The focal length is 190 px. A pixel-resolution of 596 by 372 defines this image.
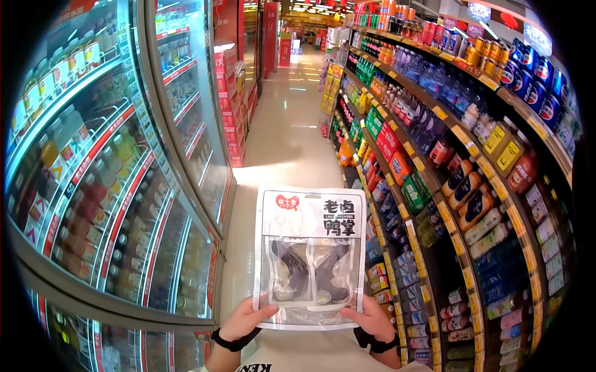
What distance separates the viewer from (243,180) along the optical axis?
1.92 m

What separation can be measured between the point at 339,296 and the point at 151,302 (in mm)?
847

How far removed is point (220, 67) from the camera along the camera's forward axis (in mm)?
1187

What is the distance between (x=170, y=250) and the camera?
0.83 metres

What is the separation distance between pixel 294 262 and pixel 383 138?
1.16 m

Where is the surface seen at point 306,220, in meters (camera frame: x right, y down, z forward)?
(0.016, 0.063, 0.317)

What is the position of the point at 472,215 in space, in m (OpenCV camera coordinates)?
(0.648, 0.124, 0.472)

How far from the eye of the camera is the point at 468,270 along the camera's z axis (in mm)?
420

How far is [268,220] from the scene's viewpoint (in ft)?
1.04

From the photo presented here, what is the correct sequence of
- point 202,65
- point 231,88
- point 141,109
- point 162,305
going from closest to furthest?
1. point 141,109
2. point 162,305
3. point 202,65
4. point 231,88

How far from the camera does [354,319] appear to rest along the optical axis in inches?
10.17

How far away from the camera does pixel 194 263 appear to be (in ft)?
3.62

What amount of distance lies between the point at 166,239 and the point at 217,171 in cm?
91.2

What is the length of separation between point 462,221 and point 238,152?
6.485 ft

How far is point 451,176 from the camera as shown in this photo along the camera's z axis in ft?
2.20

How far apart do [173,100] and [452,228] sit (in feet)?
4.83

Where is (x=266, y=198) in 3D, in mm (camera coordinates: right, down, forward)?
(-54, 28, 332)

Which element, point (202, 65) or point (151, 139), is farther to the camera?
point (202, 65)

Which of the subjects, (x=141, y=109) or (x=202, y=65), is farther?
(x=202, y=65)

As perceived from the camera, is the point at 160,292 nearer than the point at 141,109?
No

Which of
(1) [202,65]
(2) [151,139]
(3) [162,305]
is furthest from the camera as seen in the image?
(1) [202,65]

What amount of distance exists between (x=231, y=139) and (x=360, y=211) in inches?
66.93

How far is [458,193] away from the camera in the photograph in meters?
0.56
